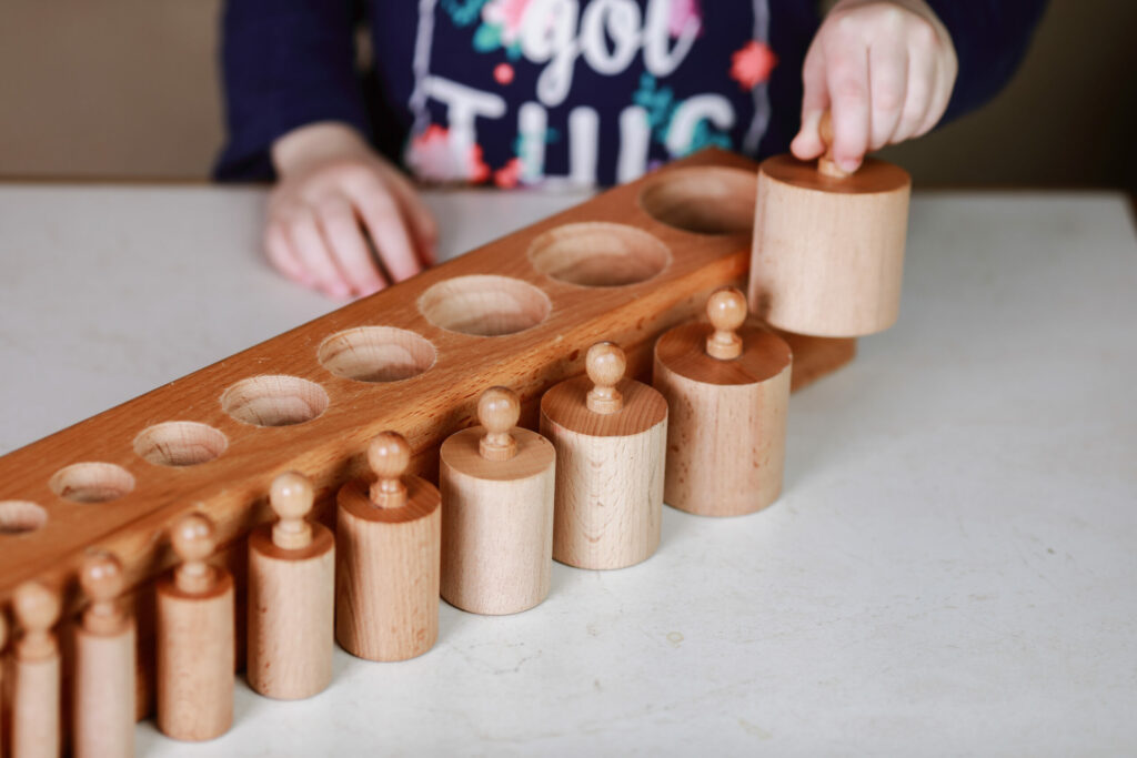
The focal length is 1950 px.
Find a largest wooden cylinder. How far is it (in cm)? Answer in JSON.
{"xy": [829, 246], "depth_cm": 68.6}
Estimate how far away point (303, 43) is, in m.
0.925
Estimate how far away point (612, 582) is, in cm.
64.2
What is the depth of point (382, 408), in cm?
61.3
